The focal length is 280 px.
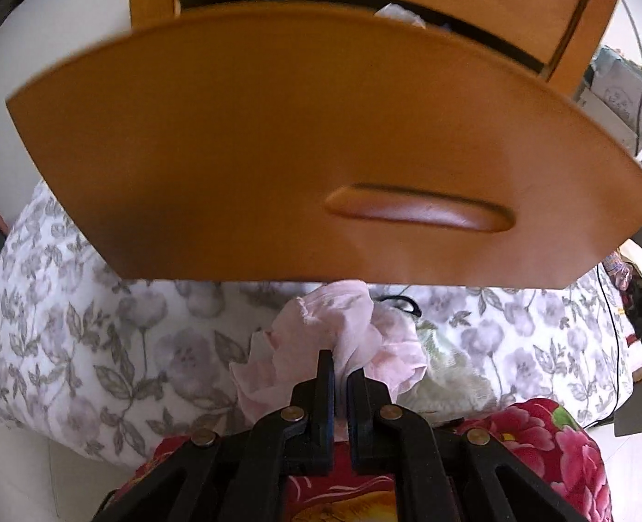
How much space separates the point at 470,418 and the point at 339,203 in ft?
0.601

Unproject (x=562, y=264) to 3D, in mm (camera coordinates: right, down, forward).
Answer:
(195, -2, 169)

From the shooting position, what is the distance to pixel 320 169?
106 mm

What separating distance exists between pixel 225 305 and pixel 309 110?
0.257m

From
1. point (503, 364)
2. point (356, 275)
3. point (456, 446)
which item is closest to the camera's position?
point (456, 446)

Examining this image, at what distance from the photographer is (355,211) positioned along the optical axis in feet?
0.418

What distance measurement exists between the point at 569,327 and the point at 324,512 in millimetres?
470

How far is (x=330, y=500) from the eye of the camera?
123mm

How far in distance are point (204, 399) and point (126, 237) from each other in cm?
18.8

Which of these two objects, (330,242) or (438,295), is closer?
(330,242)

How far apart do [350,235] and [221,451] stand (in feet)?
0.370

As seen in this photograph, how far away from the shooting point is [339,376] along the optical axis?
0.110 metres

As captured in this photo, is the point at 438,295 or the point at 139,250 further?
the point at 438,295

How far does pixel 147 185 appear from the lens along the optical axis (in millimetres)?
103

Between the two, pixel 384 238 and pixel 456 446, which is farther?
pixel 384 238

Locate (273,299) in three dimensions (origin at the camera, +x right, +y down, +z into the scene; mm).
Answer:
(-53, 42, 307)

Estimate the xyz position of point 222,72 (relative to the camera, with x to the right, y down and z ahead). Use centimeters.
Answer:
(-3.0, -5.7, 6.8)

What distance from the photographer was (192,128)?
84 mm

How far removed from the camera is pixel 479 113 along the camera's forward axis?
0.078m

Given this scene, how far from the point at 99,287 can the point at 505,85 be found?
1.397 ft

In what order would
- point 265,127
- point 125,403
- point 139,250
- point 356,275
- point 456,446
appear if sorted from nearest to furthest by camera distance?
point 456,446, point 265,127, point 139,250, point 356,275, point 125,403

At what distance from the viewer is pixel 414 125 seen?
87 millimetres

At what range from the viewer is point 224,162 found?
0.326 ft
